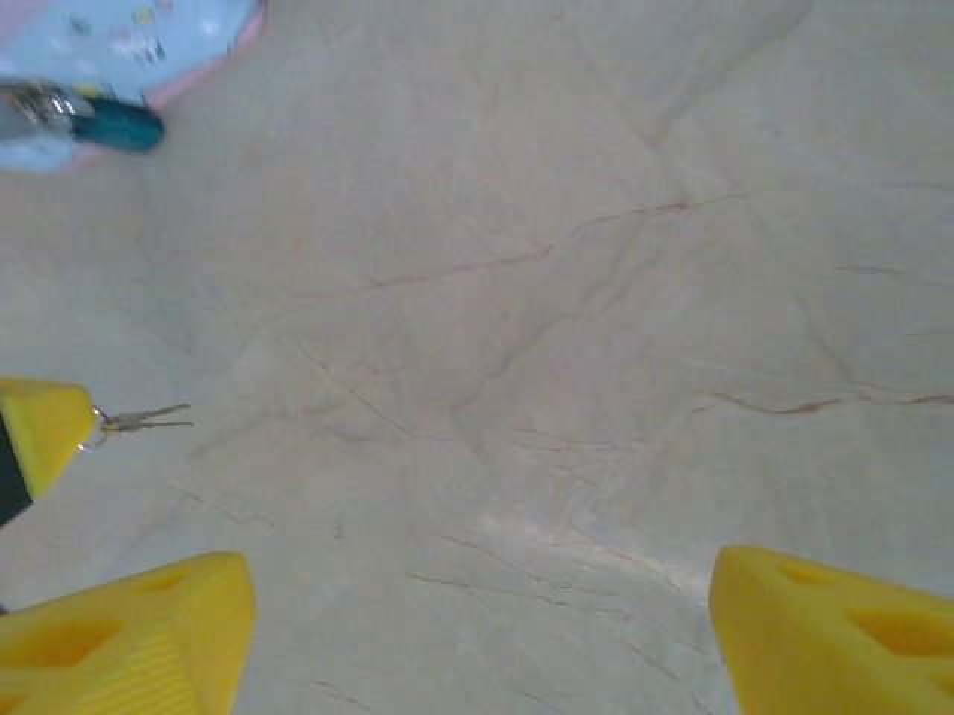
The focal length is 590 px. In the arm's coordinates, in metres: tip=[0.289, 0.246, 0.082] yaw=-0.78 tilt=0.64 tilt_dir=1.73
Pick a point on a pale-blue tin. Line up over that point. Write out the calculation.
Pale-blue tin: at (134, 30)
Spot straight below the gripper: (619, 467)
Error right in the image ≈ -0.148 m
Error up in the image ≈ 0.133 m
Image right, in the arm's axes = (cos(yaw), sin(yaw)) = (cos(-0.78), sin(-0.78)) = (0.711, -0.703)
Image up, in the arm's axes = (-sin(yaw), cos(yaw)) = (0.703, 0.711)
Move = error right × image right + error up × image up = -0.148 × (0.711, -0.703) + 0.133 × (0.703, 0.711) = (-0.012, 0.199) m
Goal = tip + move = (0.289, 0.246) + (-0.012, 0.199) = (0.277, 0.445) m
Length of the move = √((-0.012)² + 0.199²) = 0.199 m
Lined up before moving (within 0.02 m)? 0.199 ≥ 0.02, so no
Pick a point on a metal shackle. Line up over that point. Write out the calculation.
Metal shackle: at (52, 106)
Spot straight below the gripper: (619, 467)
Error right in the image ≈ -0.202 m
Error up in the image ≈ 0.118 m
Image right, in the arm's axes = (cos(yaw), sin(yaw)) = (cos(-0.78), sin(-0.78)) = (0.711, -0.703)
Image up, in the arm's axes = (-sin(yaw), cos(yaw)) = (0.703, 0.711)
Move = error right × image right + error up × image up = -0.202 × (0.711, -0.703) + 0.118 × (0.703, 0.711) = (-0.061, 0.226) m
Goal = tip + move = (0.289, 0.246) + (-0.061, 0.226) = (0.228, 0.472) m
Length of the move = √((-0.061)² + 0.226²) = 0.234 m
Lined up before moving (within 0.02 m)? 0.234 ≥ 0.02, so no
